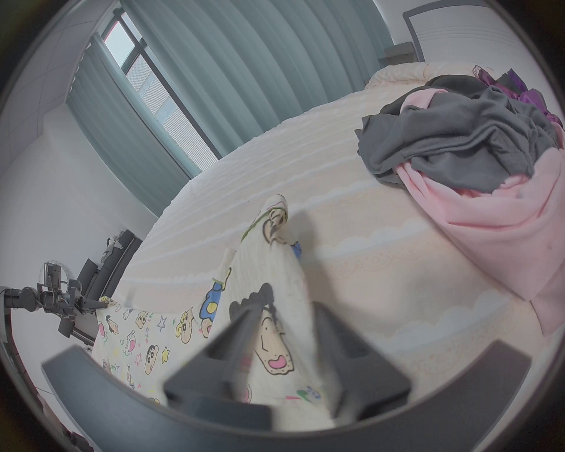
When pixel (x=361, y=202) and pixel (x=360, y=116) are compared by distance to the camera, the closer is pixel (x=361, y=202).
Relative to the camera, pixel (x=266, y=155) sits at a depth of 43.5 centimetres.
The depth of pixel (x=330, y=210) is 16.0 centimetres.
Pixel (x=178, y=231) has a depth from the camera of 39.4 centimetres.
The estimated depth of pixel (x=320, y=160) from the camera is 24.9 centimetres.
